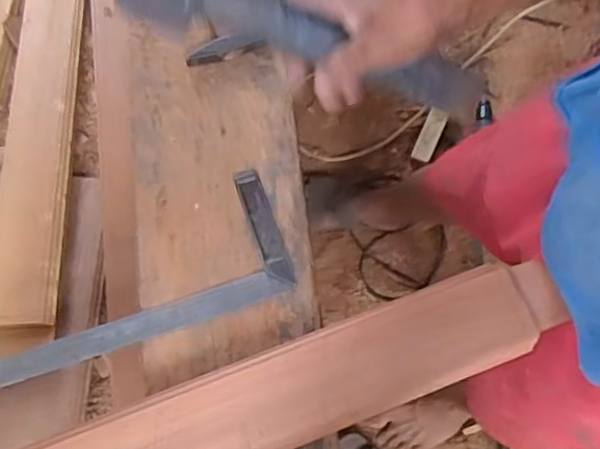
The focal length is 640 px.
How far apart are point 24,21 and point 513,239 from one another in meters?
0.738

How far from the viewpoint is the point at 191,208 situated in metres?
0.656

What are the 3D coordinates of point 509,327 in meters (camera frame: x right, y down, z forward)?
(0.191, 0.096, 0.594)

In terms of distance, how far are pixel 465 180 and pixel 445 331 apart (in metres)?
0.325

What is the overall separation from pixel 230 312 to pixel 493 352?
249mm

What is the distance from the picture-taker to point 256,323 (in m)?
0.620

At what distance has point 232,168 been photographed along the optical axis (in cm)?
66.8

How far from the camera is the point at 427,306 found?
0.593m

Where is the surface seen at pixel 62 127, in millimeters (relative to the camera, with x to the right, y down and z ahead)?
(-326, -132, 857)

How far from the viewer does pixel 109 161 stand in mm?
908

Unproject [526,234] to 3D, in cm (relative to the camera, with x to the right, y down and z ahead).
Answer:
(23.5, 1.2, 68.1)

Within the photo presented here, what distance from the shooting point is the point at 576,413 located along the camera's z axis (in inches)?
24.68

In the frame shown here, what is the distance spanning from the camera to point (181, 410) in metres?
0.556

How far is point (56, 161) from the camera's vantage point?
845 millimetres

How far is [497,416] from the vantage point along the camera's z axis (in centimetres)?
81.0

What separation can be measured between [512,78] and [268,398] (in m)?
1.119

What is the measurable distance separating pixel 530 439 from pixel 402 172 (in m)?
0.724

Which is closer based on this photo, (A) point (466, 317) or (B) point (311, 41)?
(B) point (311, 41)

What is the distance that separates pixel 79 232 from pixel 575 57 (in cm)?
113.6

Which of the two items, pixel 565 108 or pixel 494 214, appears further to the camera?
pixel 494 214

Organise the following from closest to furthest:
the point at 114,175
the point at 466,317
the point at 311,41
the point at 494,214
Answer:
the point at 311,41 → the point at 466,317 → the point at 494,214 → the point at 114,175

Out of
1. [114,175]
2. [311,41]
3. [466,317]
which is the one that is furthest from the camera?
[114,175]

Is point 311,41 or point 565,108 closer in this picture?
point 311,41
